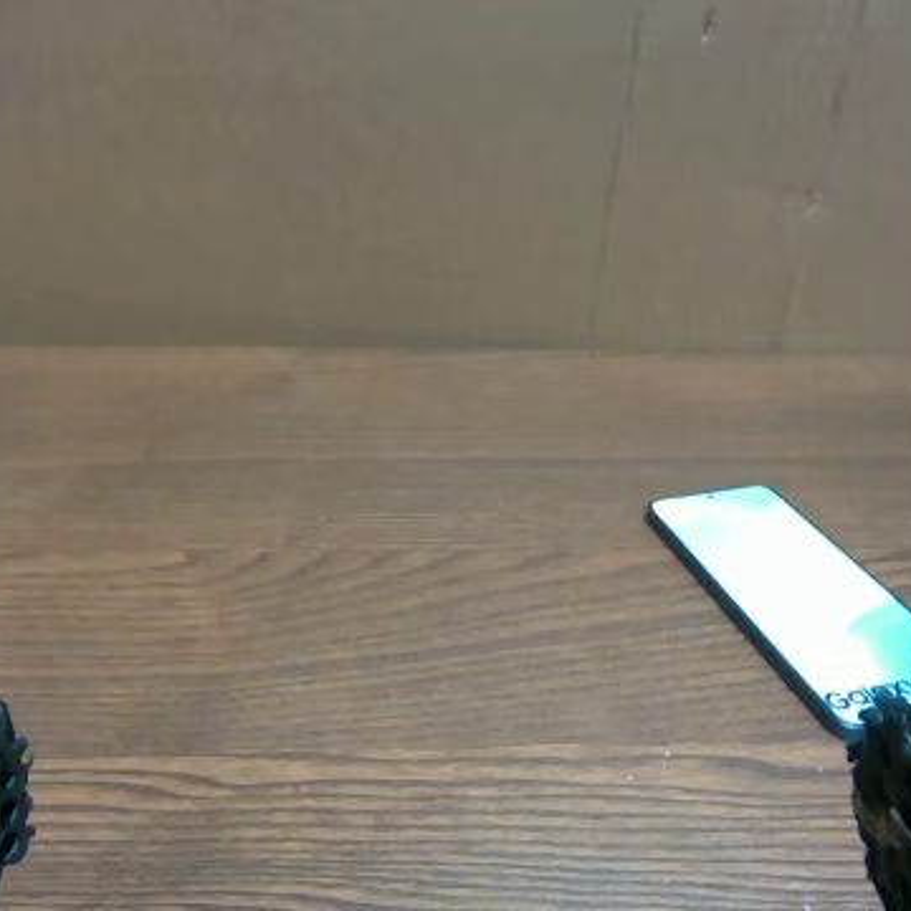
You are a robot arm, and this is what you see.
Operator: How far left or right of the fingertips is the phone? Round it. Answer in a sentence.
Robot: The sideways correction needed to align the end effector with the phone is 18 centimetres right.
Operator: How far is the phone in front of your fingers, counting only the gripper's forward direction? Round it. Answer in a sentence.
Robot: The fingertips would draw even with the phone after a forward move of 21 centimetres.
